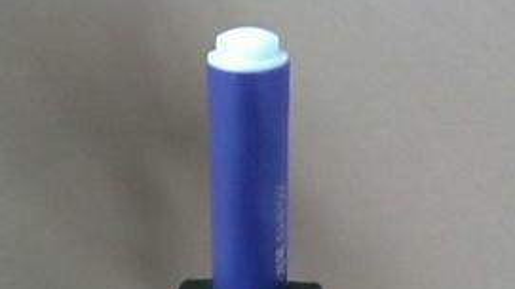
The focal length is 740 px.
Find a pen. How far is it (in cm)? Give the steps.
Location: (247, 194)
Endpoints: (211, 262), (287, 262)
Size in the image = 287 - 211 = 76 px
Real size ≈ 1.5 cm
Distance = focal length * real size / size in the image = 740 * 1.5 / 76 = 14.6 cm
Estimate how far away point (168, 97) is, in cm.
30.7
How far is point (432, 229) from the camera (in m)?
0.33
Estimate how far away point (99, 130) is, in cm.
30.7
